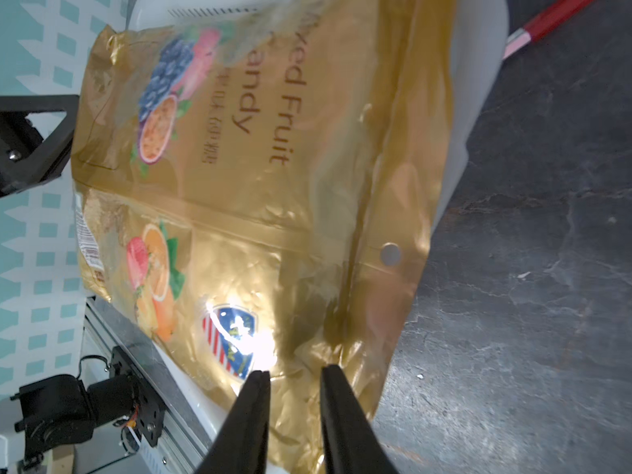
Operator: Report the fruit-printed bag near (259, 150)'s offset above or below the gripper's aim line in the tool frame. Measure in centimetres. Digits only. Count down as positive.
Robot: -6.8
Operator: can u tell if the fruit-printed bag is left or right of gripper
Robot: left
Operator: Tell me how far into the scene the fruit-printed bag sits, measured from the camera. Measure in centimetres. Digits only.
Robot: 10.6
